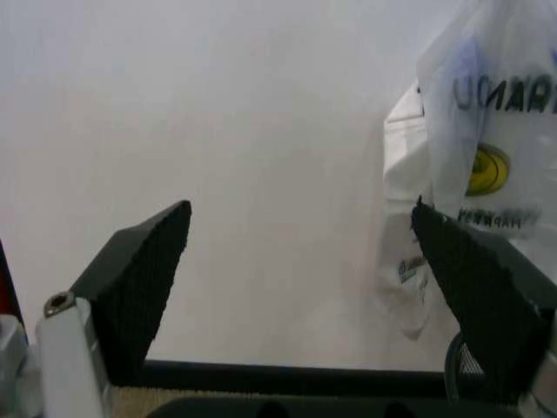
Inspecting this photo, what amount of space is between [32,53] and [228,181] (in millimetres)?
322

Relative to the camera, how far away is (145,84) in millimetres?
424

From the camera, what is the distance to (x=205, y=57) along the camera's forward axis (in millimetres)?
413

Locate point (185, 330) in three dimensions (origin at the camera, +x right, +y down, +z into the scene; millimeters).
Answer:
(-168, 166, 520)

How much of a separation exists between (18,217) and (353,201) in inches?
22.41

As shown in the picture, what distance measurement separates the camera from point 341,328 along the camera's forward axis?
0.50 meters

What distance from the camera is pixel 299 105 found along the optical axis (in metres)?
0.42

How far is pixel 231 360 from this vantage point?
1.728ft

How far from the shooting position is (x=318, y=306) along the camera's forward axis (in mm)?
497

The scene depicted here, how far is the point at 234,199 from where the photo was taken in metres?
0.46

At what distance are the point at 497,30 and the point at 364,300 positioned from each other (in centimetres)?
35.2

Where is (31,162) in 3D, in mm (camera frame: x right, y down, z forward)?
(-402, -59, 459)

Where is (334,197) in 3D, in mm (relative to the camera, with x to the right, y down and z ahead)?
(92, -16, 454)

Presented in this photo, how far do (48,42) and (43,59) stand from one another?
0.02 m

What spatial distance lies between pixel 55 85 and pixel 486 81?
25.03 inches

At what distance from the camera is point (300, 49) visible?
40.7cm

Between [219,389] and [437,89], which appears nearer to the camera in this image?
[437,89]

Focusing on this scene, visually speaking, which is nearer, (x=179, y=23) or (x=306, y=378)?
(x=179, y=23)

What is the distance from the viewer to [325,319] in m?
0.50

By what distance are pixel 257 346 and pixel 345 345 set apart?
16.1 cm
